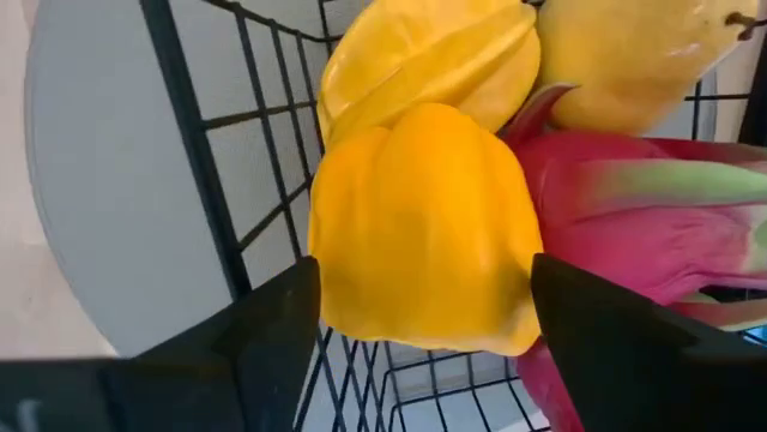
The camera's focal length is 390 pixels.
[request] What is the distance that the fingertips are from the yellow pepper at pixel x=420, y=228, in cm? Format: JSON
[reply] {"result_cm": 1.5}
[request] How far is the starfruit at pixel x=420, y=54 displaced vertically from the end effector's aim, in the end effector frame, in cm? Format: JSON Count down as positive.
[reply] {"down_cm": -6.1}
[request] Tool tip moves 4.9 cm along its heading. Still short of the lemon at pixel x=635, y=54 afterwards? Format: JSON
[reply] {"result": true}
[request] Tell me if the lemon at pixel x=635, y=54 is further right than the fingers. Format: JSON
[reply] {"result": true}
[request] Tell me the along-axis distance from the gripper's tips to the starfruit at pixel x=420, y=54. Answer in cm. Format: JSON
[reply] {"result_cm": 7.4}
